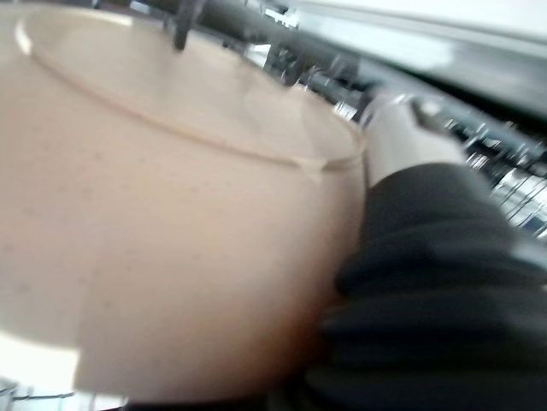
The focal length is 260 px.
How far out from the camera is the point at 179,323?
61 millimetres

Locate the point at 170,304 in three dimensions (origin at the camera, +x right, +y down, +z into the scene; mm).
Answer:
(-23, 23, 61)

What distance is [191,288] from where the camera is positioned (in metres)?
0.063

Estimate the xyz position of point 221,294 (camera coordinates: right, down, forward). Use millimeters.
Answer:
(-11, 22, 65)

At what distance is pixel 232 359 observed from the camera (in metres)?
0.063

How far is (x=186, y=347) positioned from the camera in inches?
2.38

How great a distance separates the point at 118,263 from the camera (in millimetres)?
61

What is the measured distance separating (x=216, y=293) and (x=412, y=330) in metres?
0.042

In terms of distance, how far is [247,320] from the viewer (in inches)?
2.56

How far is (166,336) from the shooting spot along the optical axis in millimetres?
59

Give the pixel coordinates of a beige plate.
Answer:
[171, 214]

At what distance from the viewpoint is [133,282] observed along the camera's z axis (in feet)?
0.199
